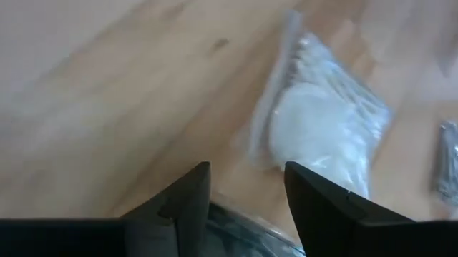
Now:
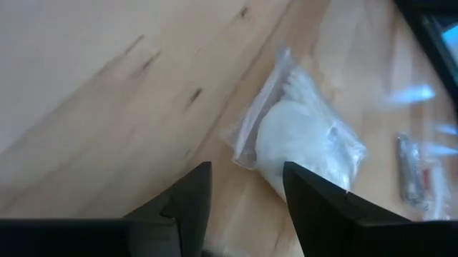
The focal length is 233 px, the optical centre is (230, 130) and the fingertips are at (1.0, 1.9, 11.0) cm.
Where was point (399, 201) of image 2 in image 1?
[427, 193]
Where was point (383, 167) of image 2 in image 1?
[417, 157]
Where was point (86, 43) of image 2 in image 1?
out of view
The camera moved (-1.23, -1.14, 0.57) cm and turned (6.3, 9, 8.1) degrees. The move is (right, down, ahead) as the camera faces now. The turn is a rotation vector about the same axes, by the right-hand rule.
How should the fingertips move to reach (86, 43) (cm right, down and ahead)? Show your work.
In image 1: out of view, so can't triangulate
Depth by eye ≈ 9.5 cm
Right of the camera ≈ -6.0 cm
Down from the camera ≈ -3.6 cm
From the fingertips = (right, down, depth) − fingertips = (-6.0, -3.6, 9.5) − (1.0, 1.9, 11.0) = (-7.0, -5.5, -1.5) cm
If I closed now, would that point be between the fingertips? no
